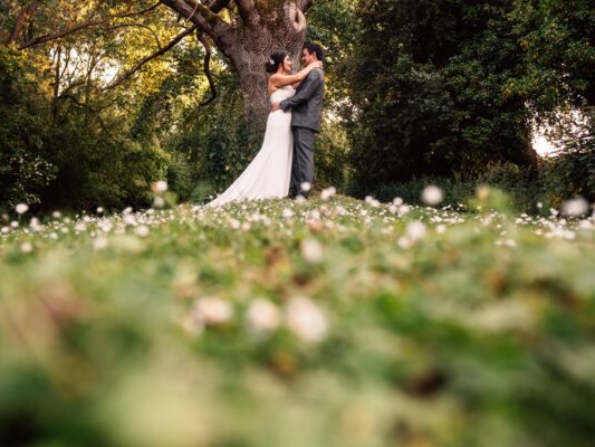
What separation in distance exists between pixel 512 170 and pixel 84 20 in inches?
730

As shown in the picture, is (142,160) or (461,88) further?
(142,160)

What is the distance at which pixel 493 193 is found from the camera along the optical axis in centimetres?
242

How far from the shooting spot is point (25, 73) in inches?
637

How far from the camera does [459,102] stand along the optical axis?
18303mm

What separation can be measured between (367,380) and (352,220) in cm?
360

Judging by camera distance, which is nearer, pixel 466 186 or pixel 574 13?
pixel 574 13

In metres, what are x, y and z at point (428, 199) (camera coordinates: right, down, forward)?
(0.72, -0.13, 2.62)

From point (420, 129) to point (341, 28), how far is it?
28.1 feet

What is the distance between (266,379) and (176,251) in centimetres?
201

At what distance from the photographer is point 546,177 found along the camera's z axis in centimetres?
1002

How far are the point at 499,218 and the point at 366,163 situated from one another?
682 inches

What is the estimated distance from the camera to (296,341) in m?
1.21

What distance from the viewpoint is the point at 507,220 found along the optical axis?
3.16 meters

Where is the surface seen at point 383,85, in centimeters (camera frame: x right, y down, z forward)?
(370, -594, 2035)

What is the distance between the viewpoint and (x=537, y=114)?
721 inches

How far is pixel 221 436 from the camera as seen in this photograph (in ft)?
2.58

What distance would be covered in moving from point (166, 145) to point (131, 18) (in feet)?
30.3

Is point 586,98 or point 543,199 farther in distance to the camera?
point 586,98

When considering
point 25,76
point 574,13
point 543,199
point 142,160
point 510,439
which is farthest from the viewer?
point 142,160

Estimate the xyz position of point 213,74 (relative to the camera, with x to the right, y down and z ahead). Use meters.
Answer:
(-4.18, -7.43, 23.41)

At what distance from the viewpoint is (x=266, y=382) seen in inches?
40.6

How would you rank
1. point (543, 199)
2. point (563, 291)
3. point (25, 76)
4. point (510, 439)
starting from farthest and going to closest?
1. point (25, 76)
2. point (543, 199)
3. point (563, 291)
4. point (510, 439)
